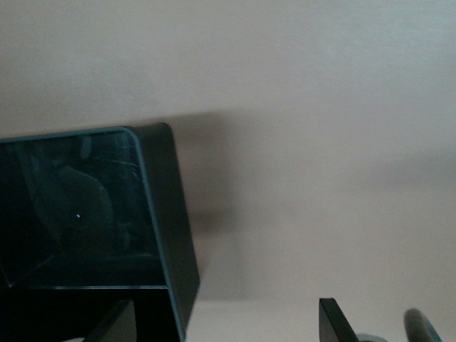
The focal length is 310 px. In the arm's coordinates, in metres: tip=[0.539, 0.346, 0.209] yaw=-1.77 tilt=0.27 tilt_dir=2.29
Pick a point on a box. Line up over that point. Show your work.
Box: at (85, 230)
Going straight down, the gripper lands at: (266, 185)
Error right in the image ≈ -0.227 m
Error up in the image ≈ -0.064 m
Image right, in the arm's axes = (cos(yaw), sin(yaw)) = (cos(-1.77), sin(-1.77)) = (-0.198, -0.980)
Image up, in the arm's axes = (-sin(yaw), cos(yaw)) = (0.980, -0.198)
Move = error right · image right + error up · image up = -0.227 · (-0.198, -0.980) + (-0.064) · (0.980, -0.198) = (-0.018, 0.235) m
New position = tip + move = (0.539, 0.346) + (-0.018, 0.235) = (0.521, 0.581) m
Distance to move = √((-0.018)² + 0.235²) = 0.236 m
Lined up already (within 0.02 m)? 0.236 ≥ 0.02, so no
